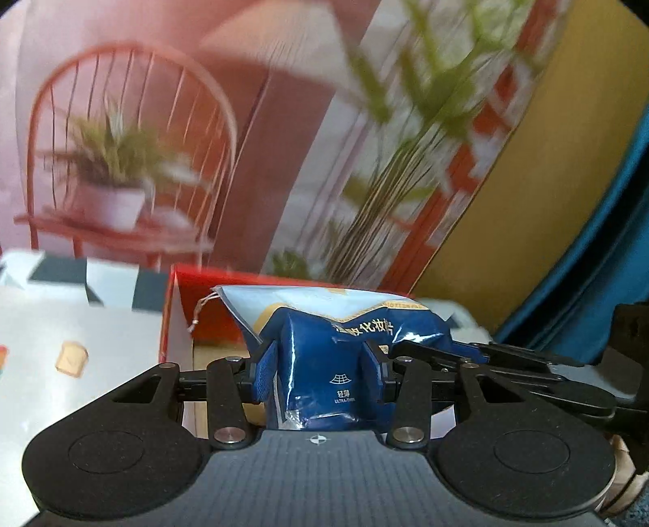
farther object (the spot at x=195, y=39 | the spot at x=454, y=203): The spot at x=454, y=203
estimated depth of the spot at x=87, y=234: 18.5 in
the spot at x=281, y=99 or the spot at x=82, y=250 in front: The spot at x=281, y=99
